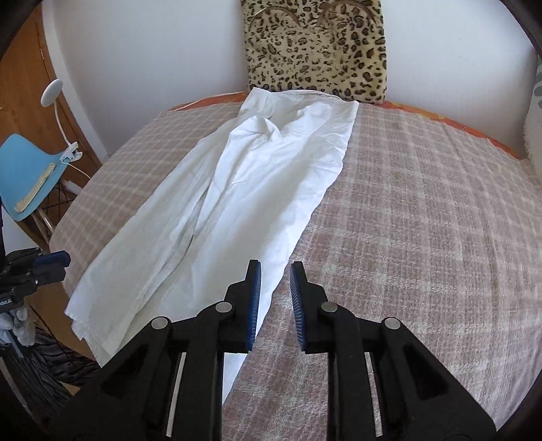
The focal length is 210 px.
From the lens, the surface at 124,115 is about 92.1 centimeters away.
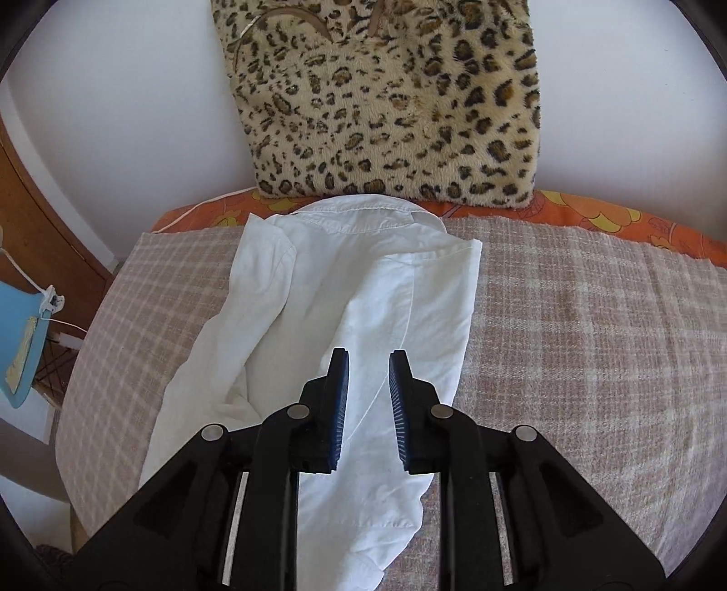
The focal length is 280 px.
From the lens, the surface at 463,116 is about 21.1 centimeters away.
